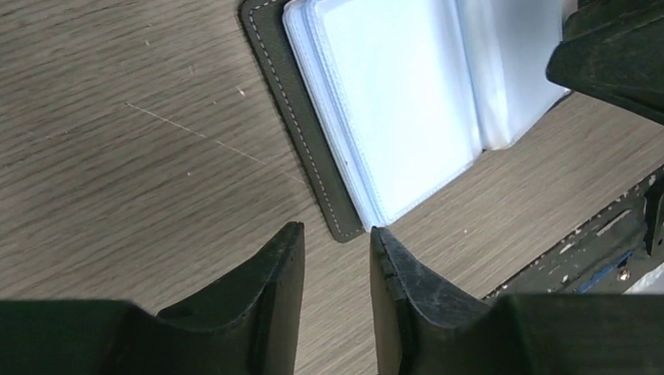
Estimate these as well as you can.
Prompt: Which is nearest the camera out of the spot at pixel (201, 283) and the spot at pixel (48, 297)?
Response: The spot at pixel (48, 297) is closest.

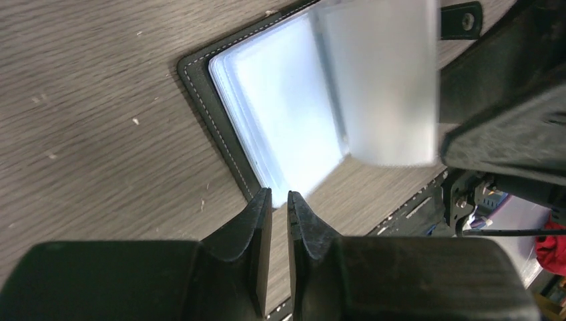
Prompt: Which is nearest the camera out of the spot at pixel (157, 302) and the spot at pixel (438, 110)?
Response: The spot at pixel (157, 302) is closest.

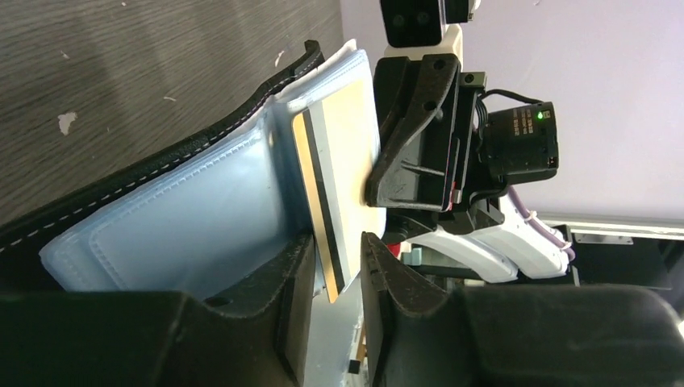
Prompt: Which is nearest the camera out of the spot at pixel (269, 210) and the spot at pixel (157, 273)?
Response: The spot at pixel (157, 273) is closest.

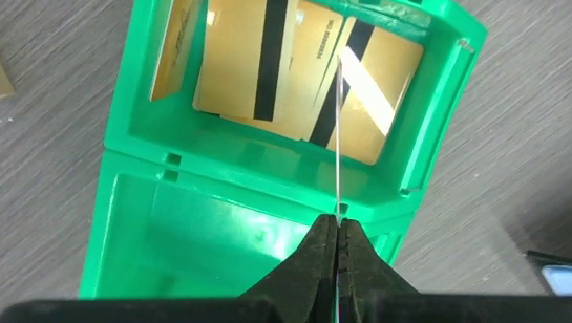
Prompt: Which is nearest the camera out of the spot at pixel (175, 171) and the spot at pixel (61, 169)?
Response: The spot at pixel (175, 171) is closest.

